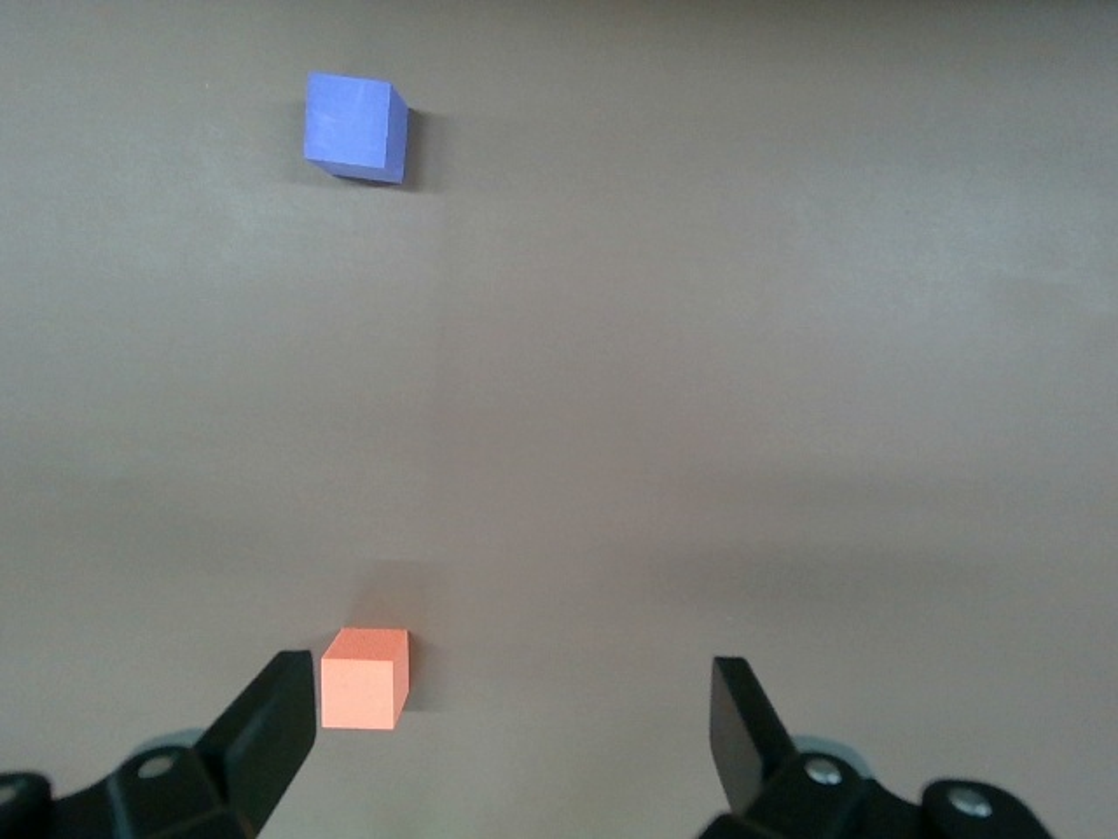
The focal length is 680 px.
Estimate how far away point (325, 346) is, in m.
0.569
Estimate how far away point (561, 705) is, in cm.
62.9
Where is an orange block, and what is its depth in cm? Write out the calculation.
Location: (362, 691)
Edge pixels: (364, 628), (364, 728)
Size in the image = 728 - 628 = 100 px
True size ≈ 8.3 cm
Distance = focal length * true size / size in the image = 680 * 8.3 / 100 = 56.4 cm
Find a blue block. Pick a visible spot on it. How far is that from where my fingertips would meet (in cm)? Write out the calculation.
Where the fingertips would meet: pixel (518, 668), depth ≈ 16.4 cm
Blue block: pixel (355, 138), depth ≈ 48.6 cm
Forward = object depth - fingertip depth = 48.6 - 16.4 = 32.2 cm
Right of the fingertips ≈ -13.9 cm
Down from the fingertips ≈ -26.4 cm
Total distance = sqrt(forward^2 + right^2 + down^2) = sqrt(32.2^2 + (-13.9)^2 + (-26.4)^2) = 43.9 cm
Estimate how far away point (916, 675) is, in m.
0.629
